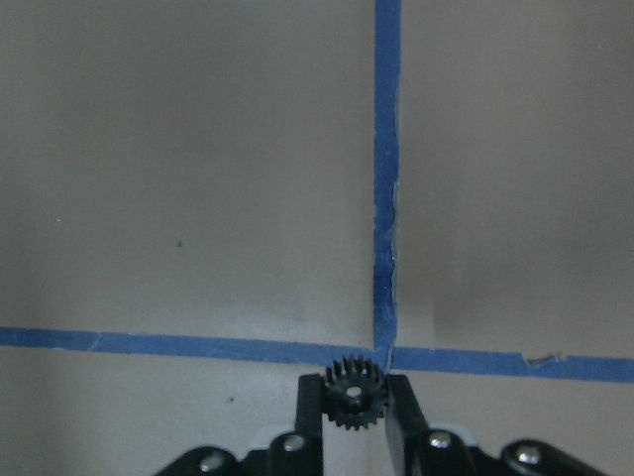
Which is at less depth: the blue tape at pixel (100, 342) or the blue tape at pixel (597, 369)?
The blue tape at pixel (597, 369).
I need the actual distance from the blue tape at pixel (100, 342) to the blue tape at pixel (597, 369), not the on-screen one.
22.0 cm.
